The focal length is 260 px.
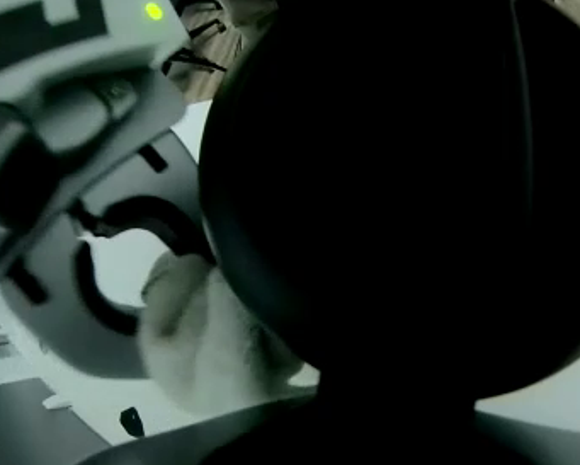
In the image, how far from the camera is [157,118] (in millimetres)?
108

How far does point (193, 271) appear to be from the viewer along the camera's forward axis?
0.322 feet

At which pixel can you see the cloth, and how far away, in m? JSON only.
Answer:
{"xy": [198, 327], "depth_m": 0.085}

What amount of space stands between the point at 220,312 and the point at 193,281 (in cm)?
1.8

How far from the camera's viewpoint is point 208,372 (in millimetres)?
82

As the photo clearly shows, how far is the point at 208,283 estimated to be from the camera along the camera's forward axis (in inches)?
3.69

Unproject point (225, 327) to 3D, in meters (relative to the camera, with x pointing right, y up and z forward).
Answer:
(-0.022, -0.031, 0.083)

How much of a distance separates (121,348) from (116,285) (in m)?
0.373

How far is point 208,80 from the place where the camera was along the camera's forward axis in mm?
1597

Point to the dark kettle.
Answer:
(429,142)

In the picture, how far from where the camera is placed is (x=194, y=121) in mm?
386

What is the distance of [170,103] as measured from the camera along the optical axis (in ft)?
0.364

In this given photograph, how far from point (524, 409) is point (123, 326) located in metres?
0.323

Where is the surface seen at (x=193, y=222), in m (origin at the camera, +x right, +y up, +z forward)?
(-0.043, 0.005, 0.116)

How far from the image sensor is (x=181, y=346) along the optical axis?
8.4 cm
